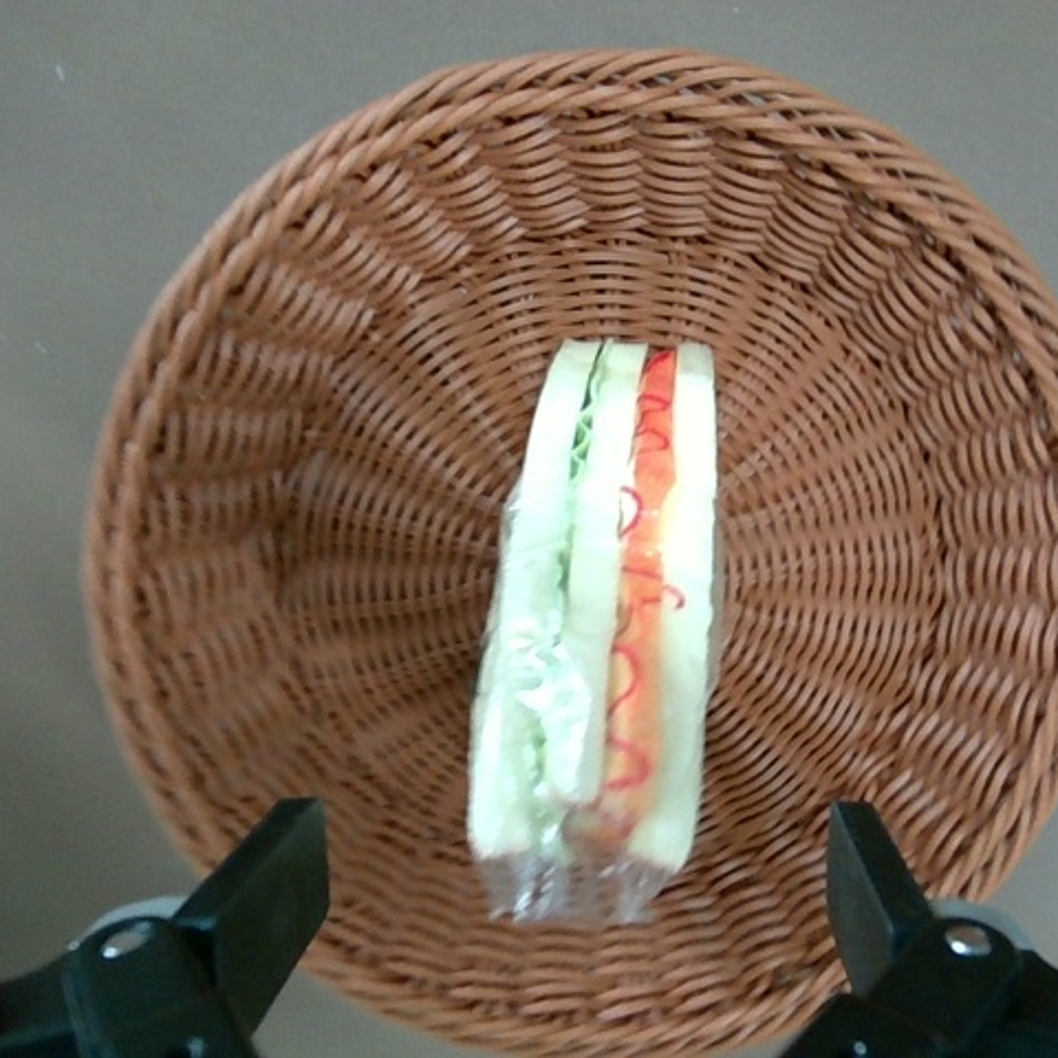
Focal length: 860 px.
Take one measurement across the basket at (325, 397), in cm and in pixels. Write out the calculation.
True span ≈ 28.9 cm
Opposite edges: (181, 845), (1024, 254)
Apparent span = sqrt((1024 - 181)^2 + (845 - 254)^2) = 1030 px
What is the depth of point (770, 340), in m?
0.277
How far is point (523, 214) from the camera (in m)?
0.257
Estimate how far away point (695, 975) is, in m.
0.274
